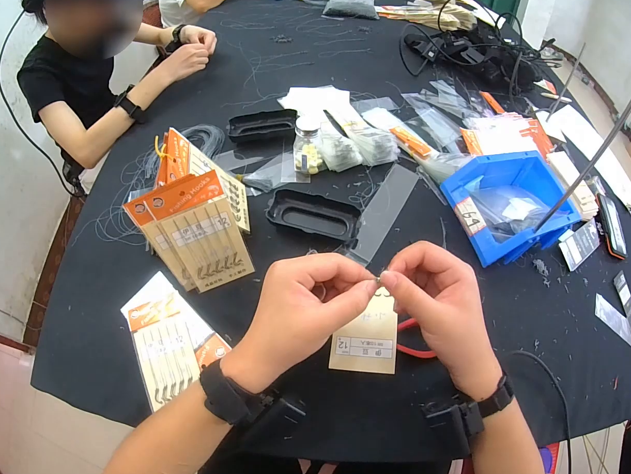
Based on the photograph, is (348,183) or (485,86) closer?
(348,183)

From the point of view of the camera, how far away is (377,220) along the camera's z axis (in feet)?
1.337

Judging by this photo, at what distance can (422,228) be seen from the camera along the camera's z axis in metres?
0.402

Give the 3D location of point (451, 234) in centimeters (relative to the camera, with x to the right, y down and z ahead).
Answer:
(18.1, -0.8, 39.6)

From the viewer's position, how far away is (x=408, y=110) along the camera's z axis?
0.522 m

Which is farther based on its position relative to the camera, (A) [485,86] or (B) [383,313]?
(A) [485,86]

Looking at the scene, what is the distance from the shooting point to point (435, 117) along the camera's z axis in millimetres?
519

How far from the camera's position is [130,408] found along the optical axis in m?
0.276

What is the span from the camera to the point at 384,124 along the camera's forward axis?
1.604 ft

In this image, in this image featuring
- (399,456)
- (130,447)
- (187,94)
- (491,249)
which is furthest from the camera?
(187,94)

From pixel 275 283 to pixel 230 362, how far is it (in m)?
0.076

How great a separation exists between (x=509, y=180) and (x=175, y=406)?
520mm

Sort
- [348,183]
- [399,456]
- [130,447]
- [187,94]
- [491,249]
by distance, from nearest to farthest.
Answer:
[130,447] < [399,456] < [491,249] < [348,183] < [187,94]

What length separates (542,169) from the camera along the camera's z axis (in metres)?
0.382

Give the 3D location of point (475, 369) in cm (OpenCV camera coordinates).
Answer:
(14.1, 10.6, 22.9)

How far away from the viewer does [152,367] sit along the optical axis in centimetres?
29.9

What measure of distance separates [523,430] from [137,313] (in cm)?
44.4

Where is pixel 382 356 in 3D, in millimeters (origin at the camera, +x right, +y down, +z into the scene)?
(72, 121, 310)

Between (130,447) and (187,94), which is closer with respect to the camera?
(130,447)

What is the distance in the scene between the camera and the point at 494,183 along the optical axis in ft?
1.355

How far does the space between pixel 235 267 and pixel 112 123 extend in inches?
15.27

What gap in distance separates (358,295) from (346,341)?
0.098 metres

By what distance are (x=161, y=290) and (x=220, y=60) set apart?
0.534 metres
